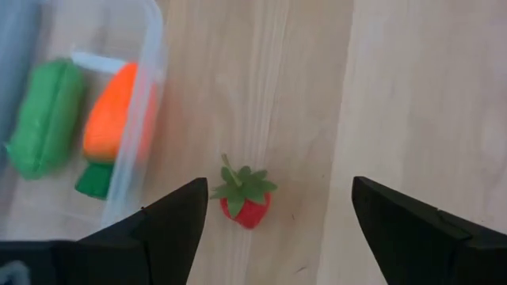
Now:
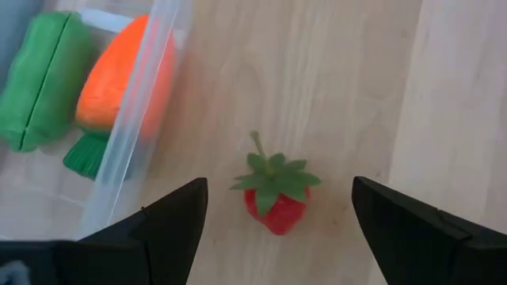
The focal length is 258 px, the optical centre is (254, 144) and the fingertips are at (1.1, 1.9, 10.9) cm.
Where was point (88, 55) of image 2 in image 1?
[83, 94]
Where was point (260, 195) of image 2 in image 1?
[230, 202]
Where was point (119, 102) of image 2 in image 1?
[119, 137]
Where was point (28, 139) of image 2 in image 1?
[40, 170]
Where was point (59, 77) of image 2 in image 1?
[61, 115]
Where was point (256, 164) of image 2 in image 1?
[227, 177]
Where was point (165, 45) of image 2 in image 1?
[150, 84]
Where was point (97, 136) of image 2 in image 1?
[101, 165]
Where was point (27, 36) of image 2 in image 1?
[31, 86]
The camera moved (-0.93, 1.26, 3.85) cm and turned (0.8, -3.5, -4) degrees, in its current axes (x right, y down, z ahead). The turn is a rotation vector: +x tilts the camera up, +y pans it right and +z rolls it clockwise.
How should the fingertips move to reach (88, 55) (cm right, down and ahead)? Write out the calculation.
Match in image 1: (83, 94)
Lens distortion: small
Without the rotation = (83, 94) rotated by (-0.8, 3.5, 4) degrees = (109, 89)
Shift in y = 89 - 55 = 34 px
Pixels from centre = 89 - 144 = -55 px
Depth = (focal length × move down - pixels from centre × move ahead) / shift = (258 × 1.26 - (-55) × 3.85) / 34 = (325.08 - (-211.75)) / 34 = 536.83 / 34 = 15.8 cm
Right of the camera = (x - centre x) × depth / focal length = (88 - 254) × 15.8 / 258 = -10.2 cm
Down from the camera = (y - centre y) × depth / focal length = (55 - 144) × 15.8 / 258 = -5.5 cm
Offset = (right, down, depth) - fingertips = (-10.2, -5.5, 15.8) - (1.1, 1.9, 10.9) = (-11.3, -7.4, 4.9) cm
Between the fingers? no
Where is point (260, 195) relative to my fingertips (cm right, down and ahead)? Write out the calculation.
Match in image 1: (230, 202)
Lens distortion: small
Without the rotation = (230, 202) rotated by (-0.8, 3.5, 4) degrees = (242, 204)
Shift in x = 242 - 260 = -18 px
Pixels from centre = 242 - 254 = -12 px
Depth = (focal length × move right - pixels from centre × move ahead) / shift = (258 × (-0.93) - (-12) × 3.85) / (-18) = (-239.94 - (-46.2)) / (-18) = -193.74 / (-18) = 10.8 cm
Right of the camera = (x - centre x) × depth / focal length = (260 - 254) × 10.8 / 258 = 0.3 cm
Down from the camera = (y - centre y) × depth / focal length = (195 - 144) × 10.8 / 258 = 2.1 cm
Offset = (right, down, depth) - fingertips = (0.3, 2.1, 10.8) - (1.1, 1.9, 10.9) = (-0.8, 0.2, -0.1) cm
Between the fingers? yes
